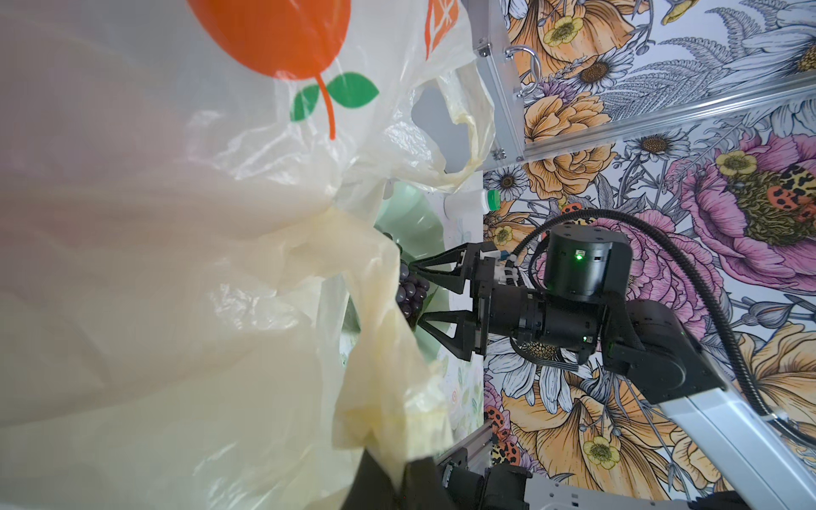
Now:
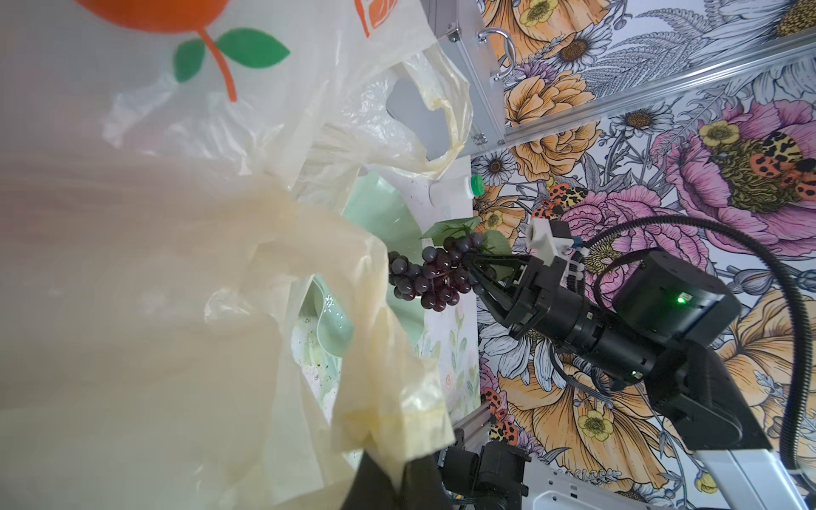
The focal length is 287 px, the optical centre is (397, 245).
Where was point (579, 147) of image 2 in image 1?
[593, 168]
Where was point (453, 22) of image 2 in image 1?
[484, 37]
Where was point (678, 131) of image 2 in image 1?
[694, 159]
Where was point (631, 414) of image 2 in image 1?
[639, 443]
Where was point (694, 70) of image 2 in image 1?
[712, 99]
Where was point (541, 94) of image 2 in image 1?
[557, 114]
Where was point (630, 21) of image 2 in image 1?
[653, 47]
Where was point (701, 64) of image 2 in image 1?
[720, 94]
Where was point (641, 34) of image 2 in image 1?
[662, 60]
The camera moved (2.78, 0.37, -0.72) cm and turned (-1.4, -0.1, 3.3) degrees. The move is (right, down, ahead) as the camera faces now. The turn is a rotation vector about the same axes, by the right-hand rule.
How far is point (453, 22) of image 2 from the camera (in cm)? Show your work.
In image 1: (484, 37)
Lens distortion: small, but non-square pixels can throw off triangulation
Depth by eye ≈ 38.3 cm
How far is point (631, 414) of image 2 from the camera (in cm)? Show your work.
In image 1: (639, 443)
Lens distortion: small, but non-square pixels can throw off triangulation
Depth by eye ≈ 64.1 cm
